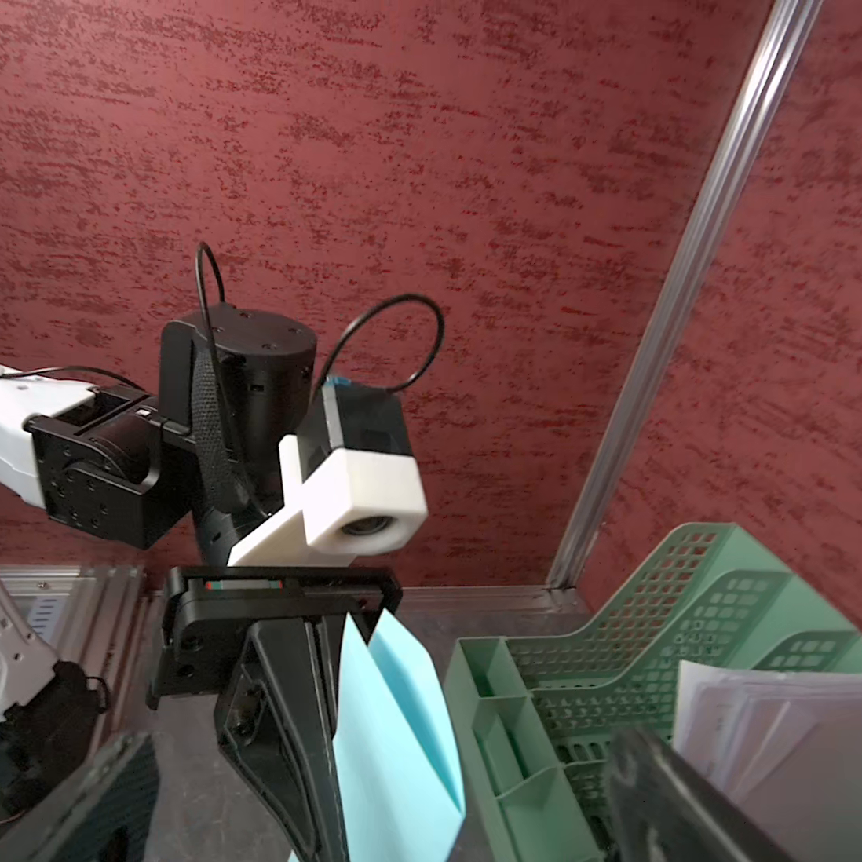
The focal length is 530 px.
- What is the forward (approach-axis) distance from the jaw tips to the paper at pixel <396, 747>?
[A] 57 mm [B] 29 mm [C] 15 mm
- B
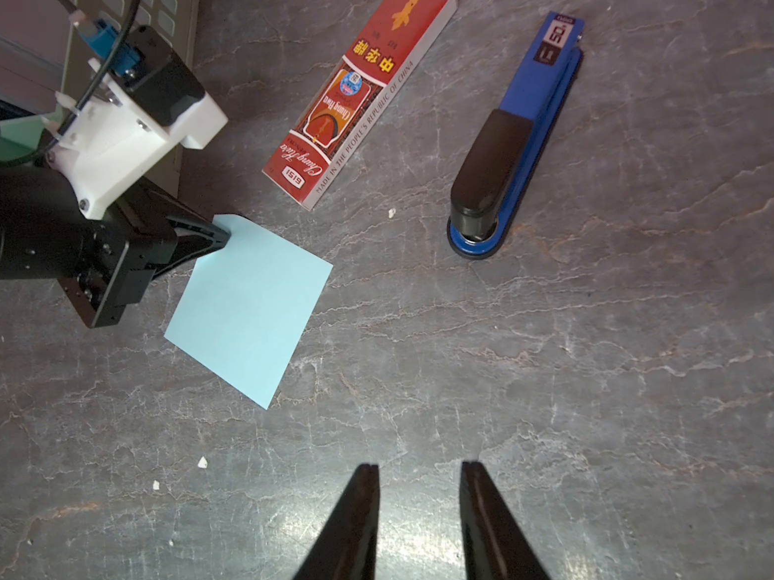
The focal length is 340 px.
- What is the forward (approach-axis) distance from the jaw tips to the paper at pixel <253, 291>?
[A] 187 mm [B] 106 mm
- A
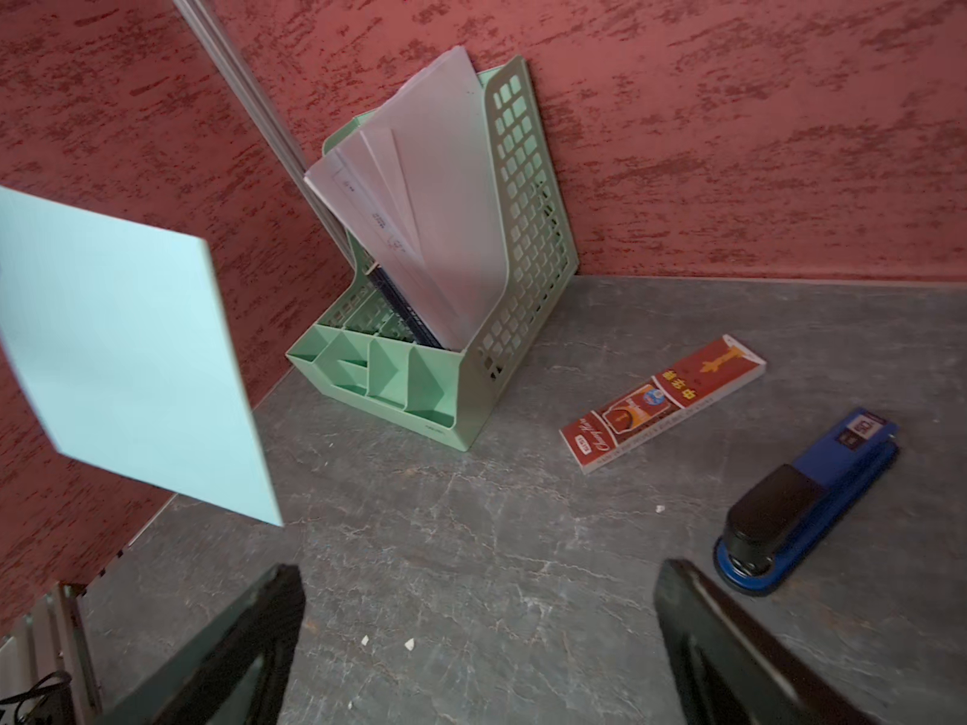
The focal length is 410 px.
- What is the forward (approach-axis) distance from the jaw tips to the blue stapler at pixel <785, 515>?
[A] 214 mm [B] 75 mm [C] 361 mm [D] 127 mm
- D
